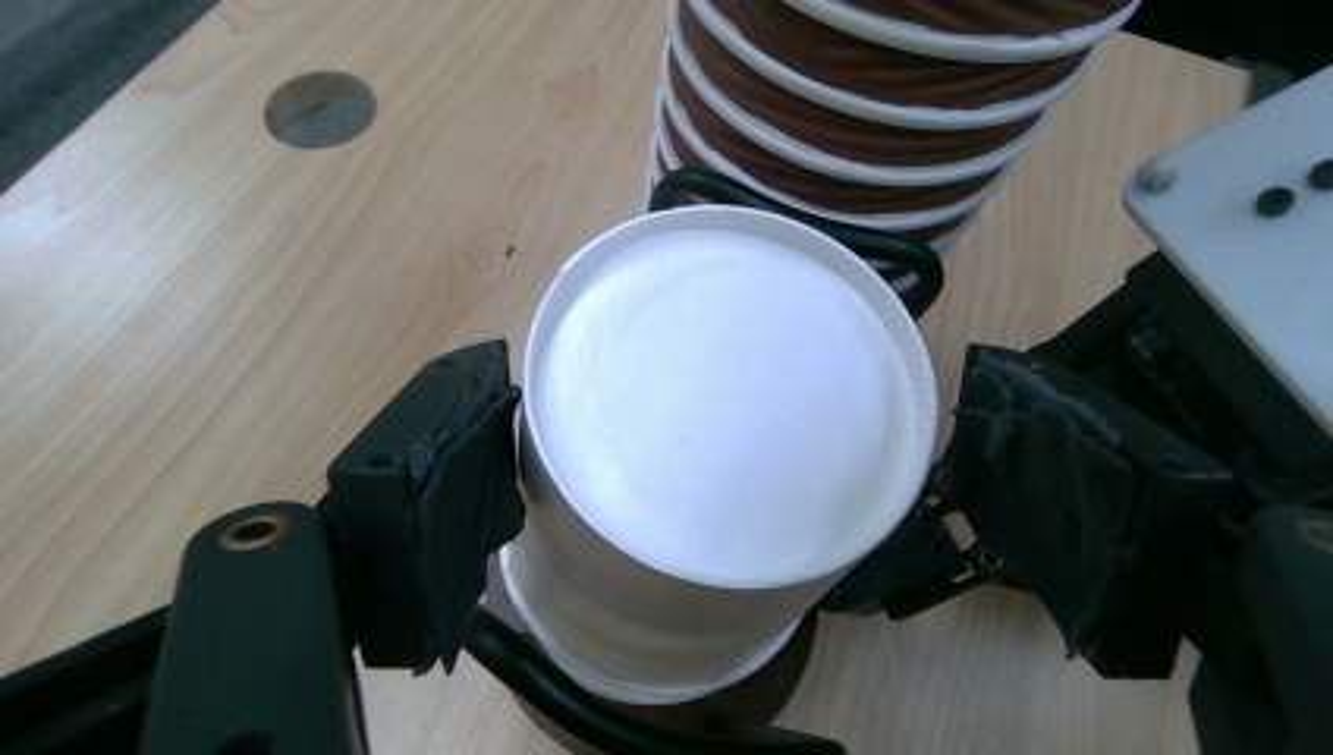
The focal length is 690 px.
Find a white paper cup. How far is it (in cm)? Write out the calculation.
Location: (727, 432)
Endpoints: (519, 435), (919, 484)
Size in pixels = √((919 − 519)² + (484 − 435)²) = 403 px
Real size ≈ 5.0 cm
Depth = focal length × real size ÷ size in pixels = 690 × 5.0 ÷ 403 = 8.6 cm
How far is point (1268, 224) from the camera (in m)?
0.117
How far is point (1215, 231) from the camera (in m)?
0.120
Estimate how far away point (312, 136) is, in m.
0.306
